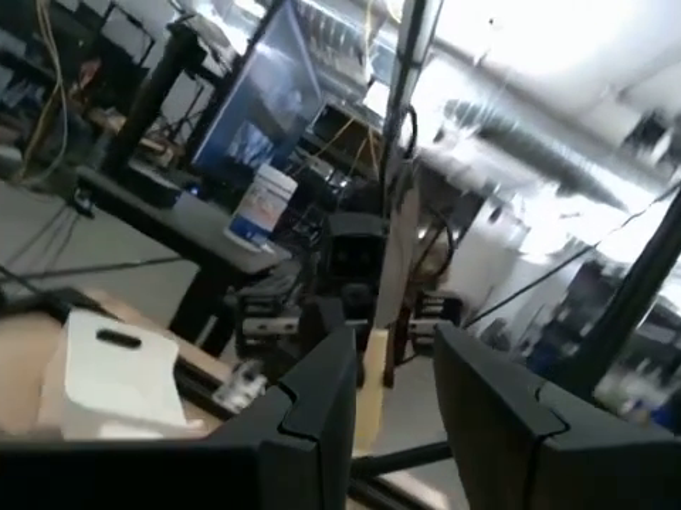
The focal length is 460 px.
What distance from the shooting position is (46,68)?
413.0cm

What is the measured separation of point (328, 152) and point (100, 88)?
2.220 metres

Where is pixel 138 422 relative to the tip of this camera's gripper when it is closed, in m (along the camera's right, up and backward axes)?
(-0.201, -0.137, -0.319)

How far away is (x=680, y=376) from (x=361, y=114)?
153.26 inches

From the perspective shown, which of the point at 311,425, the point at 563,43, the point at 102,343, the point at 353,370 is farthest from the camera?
the point at 563,43

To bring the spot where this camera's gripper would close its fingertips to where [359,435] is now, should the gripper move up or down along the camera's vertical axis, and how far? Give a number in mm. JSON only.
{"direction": "down", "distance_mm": 100}

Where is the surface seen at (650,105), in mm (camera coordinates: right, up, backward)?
(2126, 1027, -3093)

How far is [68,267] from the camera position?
9.926ft

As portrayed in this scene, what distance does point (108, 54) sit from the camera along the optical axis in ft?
14.074

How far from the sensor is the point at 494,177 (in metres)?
4.584

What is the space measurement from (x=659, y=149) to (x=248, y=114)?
355.6 centimetres

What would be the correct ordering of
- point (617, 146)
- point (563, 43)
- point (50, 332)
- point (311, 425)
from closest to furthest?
point (311, 425)
point (50, 332)
point (563, 43)
point (617, 146)

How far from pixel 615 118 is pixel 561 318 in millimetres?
2093

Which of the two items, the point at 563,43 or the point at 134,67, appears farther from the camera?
the point at 134,67

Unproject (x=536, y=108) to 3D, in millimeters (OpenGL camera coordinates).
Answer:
(1667, 1246, -3861)

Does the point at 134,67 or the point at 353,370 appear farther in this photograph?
the point at 134,67

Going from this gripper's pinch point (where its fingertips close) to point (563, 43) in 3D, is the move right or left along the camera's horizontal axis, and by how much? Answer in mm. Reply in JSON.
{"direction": "right", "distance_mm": 1478}

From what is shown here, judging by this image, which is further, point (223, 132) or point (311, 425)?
point (223, 132)

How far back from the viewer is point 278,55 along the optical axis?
106.4 centimetres

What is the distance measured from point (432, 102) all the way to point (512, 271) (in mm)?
1875

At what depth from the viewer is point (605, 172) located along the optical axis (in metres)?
3.931

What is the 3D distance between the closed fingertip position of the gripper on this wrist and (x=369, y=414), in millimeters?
212

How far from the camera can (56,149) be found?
4258 millimetres

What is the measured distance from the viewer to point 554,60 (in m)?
3.225

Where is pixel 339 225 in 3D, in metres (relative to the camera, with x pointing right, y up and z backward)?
(0.000, 0.023, -0.370)

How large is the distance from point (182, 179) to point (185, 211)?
0.186 m

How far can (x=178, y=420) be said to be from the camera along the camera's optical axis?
50.4 centimetres
